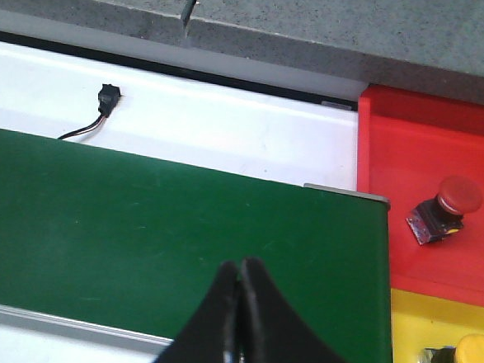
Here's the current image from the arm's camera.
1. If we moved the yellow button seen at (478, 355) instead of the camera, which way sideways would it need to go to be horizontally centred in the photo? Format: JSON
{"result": "left"}
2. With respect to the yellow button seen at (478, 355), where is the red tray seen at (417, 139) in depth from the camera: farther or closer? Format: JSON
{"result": "farther"}
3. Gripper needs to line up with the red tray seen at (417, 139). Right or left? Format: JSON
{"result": "right"}
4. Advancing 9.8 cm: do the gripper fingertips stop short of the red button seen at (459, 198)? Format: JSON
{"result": true}
